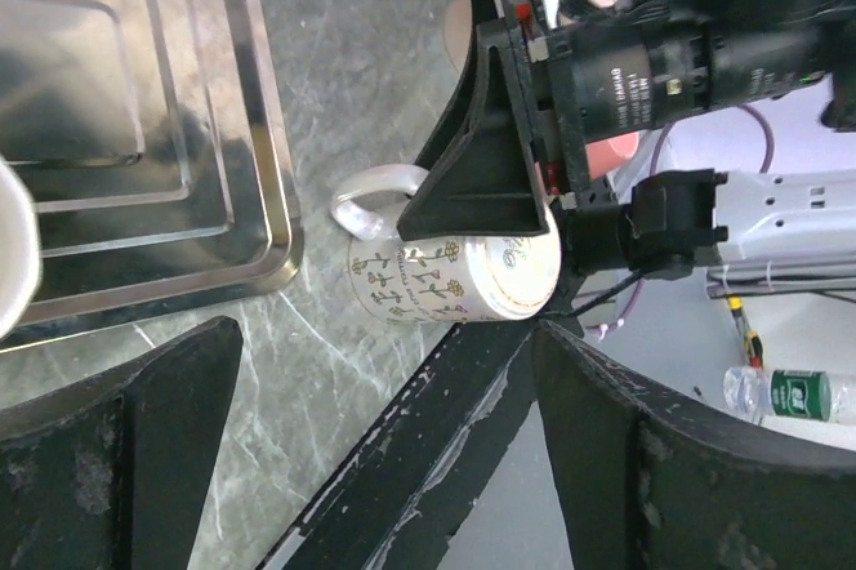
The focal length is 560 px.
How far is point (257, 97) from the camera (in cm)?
35.1
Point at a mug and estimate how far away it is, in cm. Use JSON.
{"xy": [450, 279], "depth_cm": 32.1}
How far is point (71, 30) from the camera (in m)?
0.289
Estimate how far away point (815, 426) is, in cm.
72.1
